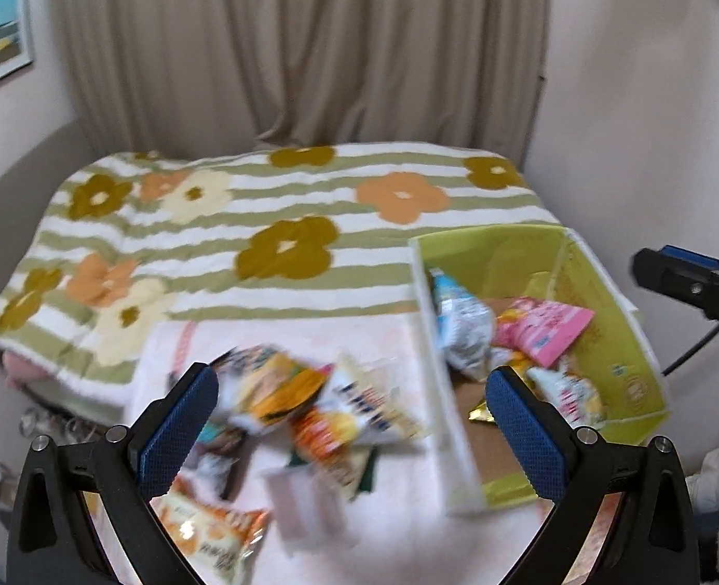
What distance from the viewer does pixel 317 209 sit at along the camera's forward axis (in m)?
0.940

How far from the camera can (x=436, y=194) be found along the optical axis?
0.985 m

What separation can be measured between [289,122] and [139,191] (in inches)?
27.63

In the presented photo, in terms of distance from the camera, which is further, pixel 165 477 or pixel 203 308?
pixel 203 308

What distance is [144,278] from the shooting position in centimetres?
73.8

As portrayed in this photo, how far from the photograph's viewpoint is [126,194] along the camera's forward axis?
951 mm

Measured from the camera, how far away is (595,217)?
862 mm

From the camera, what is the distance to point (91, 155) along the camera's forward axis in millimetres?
1023

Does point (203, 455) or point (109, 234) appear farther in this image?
point (109, 234)

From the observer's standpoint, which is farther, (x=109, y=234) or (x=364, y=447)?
(x=109, y=234)

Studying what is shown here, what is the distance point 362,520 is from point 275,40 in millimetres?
1317

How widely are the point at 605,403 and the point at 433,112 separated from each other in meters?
1.320

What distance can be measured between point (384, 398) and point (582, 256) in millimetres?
329

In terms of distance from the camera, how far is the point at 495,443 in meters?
0.319

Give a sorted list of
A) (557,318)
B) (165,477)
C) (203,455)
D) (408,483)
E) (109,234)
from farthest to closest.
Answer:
1. (109,234)
2. (557,318)
3. (408,483)
4. (203,455)
5. (165,477)

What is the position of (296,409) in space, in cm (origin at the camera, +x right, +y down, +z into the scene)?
(-5.7, 10.7, 27.3)

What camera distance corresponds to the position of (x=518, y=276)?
435 millimetres

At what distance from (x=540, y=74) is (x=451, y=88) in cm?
41.9

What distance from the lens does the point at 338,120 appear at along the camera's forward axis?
126.7 centimetres

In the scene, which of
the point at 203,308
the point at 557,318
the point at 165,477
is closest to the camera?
the point at 165,477

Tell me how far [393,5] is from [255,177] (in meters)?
0.867

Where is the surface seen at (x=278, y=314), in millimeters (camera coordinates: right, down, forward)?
(-176, 49, 677)

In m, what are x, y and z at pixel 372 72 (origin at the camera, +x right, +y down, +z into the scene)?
(0.058, -0.895, 1.078)
